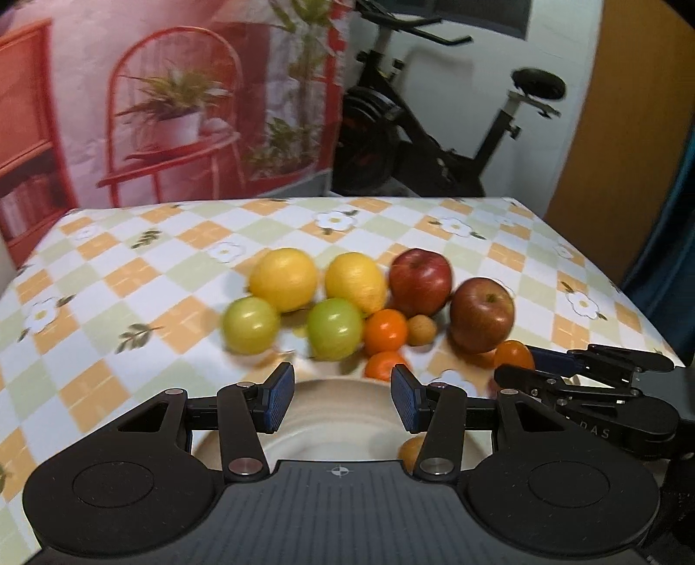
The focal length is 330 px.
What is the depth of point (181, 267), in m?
0.327
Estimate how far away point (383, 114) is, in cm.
115.3
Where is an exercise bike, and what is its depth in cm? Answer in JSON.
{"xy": [372, 154], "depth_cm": 129.7}
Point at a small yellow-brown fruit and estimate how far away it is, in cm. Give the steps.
Pixel: (421, 326)
Edge pixels: (422, 314), (422, 345)
Span in the image = 345 - 314 = 31 px
Actual span ≈ 2.6 cm
Distance = focal length · actual span / span in the image = 330 · 2.6 / 31 = 27.7 cm
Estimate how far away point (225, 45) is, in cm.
64.7
